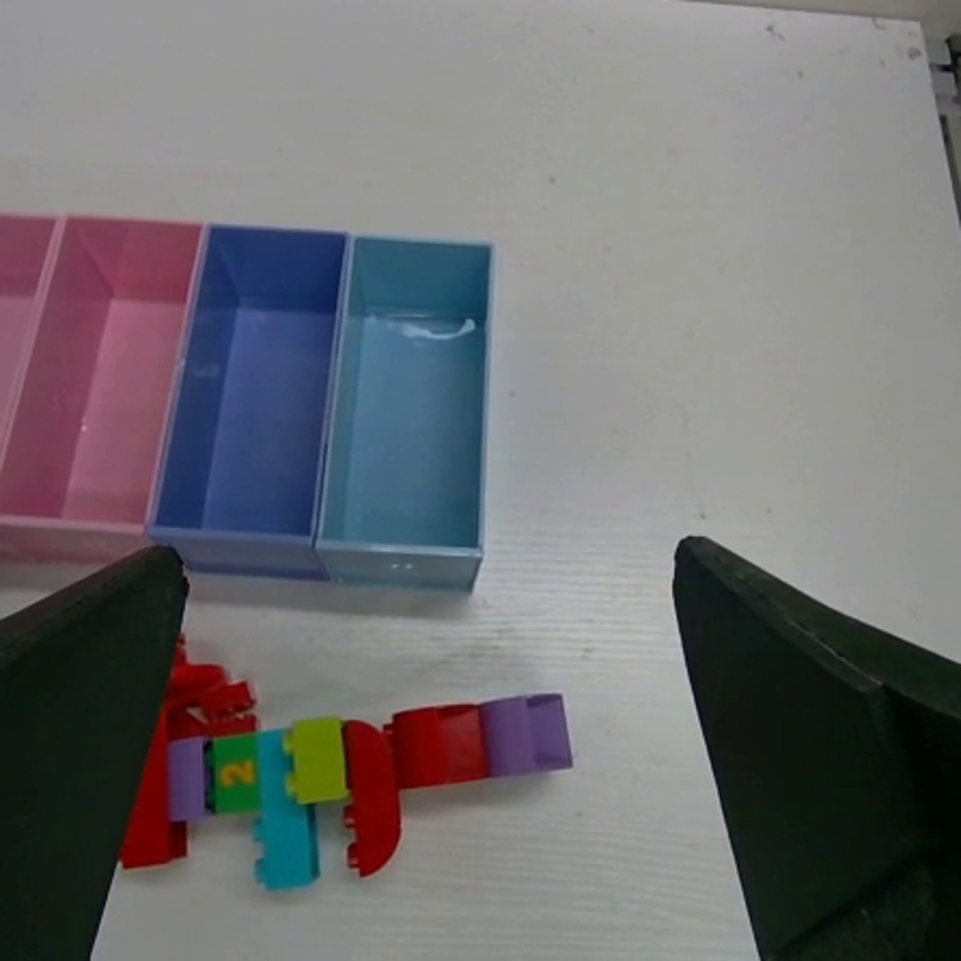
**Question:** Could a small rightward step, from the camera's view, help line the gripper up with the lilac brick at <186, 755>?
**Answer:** No.

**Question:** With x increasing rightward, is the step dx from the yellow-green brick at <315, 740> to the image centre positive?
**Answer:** Yes.

